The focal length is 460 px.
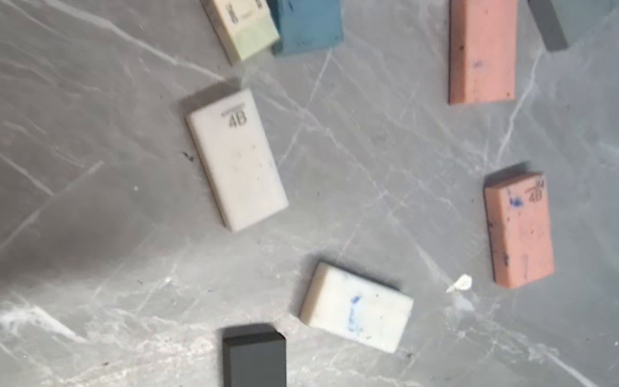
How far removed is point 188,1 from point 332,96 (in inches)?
2.57

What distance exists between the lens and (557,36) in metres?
0.232

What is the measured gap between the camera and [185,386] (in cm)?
17.5

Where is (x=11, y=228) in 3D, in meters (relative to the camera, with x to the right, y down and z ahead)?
(-0.104, 0.011, 0.142)

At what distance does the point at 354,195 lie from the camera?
0.664 ft

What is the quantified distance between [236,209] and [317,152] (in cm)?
4.3

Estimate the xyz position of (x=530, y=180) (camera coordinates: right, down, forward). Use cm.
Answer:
(9.2, -0.4, 23.0)

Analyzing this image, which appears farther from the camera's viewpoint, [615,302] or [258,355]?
[615,302]

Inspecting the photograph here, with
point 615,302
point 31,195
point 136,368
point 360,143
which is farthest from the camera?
point 615,302

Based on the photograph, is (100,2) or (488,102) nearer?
(100,2)

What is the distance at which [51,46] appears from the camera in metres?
0.146

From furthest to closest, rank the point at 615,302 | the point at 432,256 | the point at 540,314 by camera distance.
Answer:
the point at 615,302 > the point at 540,314 > the point at 432,256

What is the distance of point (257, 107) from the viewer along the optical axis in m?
0.181

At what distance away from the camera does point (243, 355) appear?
6.88 inches

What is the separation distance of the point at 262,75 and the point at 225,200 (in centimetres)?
4.8

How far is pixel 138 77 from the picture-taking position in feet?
0.523

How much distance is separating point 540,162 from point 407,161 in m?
0.071

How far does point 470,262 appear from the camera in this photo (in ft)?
0.761

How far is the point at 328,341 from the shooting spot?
0.663ft

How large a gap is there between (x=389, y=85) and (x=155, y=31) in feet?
0.317

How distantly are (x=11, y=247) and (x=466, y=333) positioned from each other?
0.203m

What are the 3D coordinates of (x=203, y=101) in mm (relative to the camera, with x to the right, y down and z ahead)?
(-40, -32, 171)

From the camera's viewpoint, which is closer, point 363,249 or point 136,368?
point 136,368
